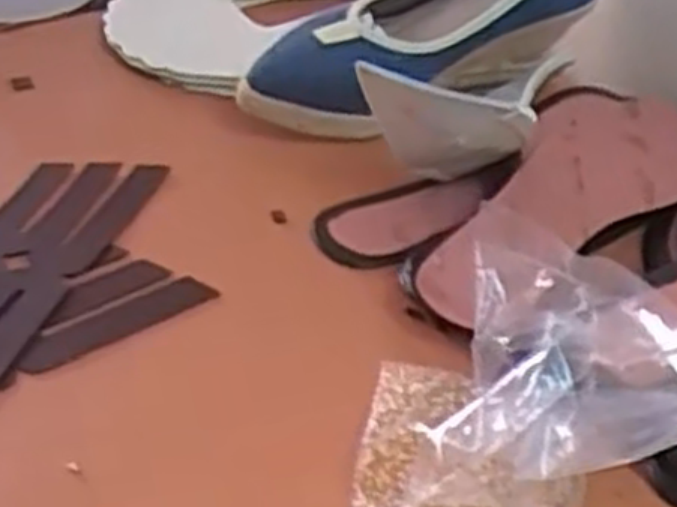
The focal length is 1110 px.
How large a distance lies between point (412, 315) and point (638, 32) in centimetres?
25.1

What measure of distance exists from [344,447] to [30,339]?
0.16 meters

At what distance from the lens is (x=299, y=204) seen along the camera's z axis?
0.62 meters

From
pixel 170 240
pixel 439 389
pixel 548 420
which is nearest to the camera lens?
pixel 548 420

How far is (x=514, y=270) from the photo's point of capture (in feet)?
1.61

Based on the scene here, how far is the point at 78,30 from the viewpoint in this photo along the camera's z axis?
724 millimetres

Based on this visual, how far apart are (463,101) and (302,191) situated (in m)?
0.11

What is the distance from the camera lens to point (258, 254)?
0.59 meters

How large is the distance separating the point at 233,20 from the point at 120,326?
28.2 cm

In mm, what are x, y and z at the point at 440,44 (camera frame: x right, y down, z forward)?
(58, -120, 645)

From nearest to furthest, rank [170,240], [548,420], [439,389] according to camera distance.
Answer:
[548,420]
[439,389]
[170,240]

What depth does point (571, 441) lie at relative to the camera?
42.8cm

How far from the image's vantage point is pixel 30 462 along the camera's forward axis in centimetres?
46.6

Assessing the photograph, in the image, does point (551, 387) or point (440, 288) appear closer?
point (551, 387)

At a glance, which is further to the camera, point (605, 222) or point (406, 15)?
point (406, 15)

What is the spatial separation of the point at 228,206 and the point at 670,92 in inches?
10.74

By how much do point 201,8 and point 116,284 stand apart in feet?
0.84

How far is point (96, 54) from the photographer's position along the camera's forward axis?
0.70 metres

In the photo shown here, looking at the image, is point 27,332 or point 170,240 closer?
point 27,332

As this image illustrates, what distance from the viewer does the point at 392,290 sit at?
0.58 metres

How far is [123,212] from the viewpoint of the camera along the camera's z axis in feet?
1.95

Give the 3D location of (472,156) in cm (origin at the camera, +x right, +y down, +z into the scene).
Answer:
(7.1, -5.3, 61.3)

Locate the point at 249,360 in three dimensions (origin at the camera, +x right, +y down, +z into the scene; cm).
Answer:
(-4.2, 5.0, 52.3)
